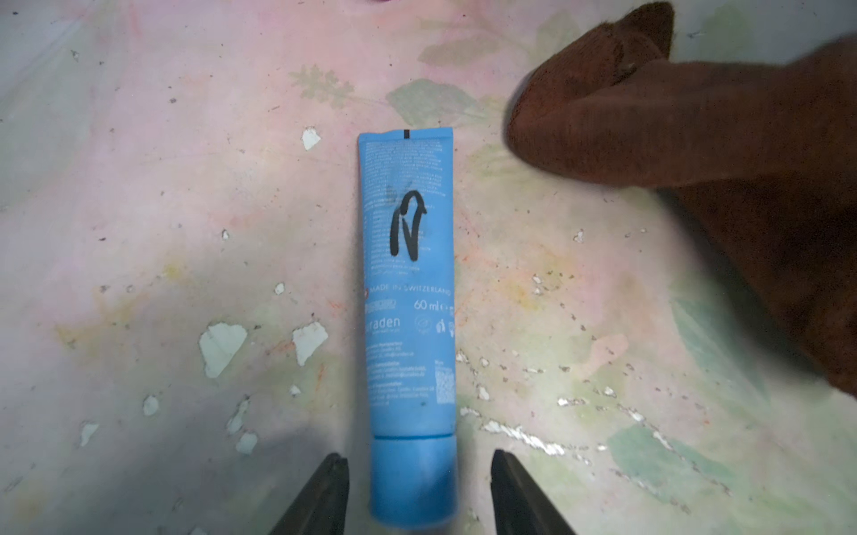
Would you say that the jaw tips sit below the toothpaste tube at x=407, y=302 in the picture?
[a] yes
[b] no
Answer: [a] yes
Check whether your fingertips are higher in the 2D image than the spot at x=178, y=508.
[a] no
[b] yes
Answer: [b] yes
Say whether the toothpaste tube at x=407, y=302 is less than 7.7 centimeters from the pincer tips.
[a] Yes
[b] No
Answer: [a] Yes
